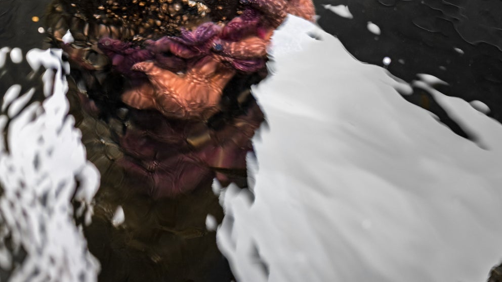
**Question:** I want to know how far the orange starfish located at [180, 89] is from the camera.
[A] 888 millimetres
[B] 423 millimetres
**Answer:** A

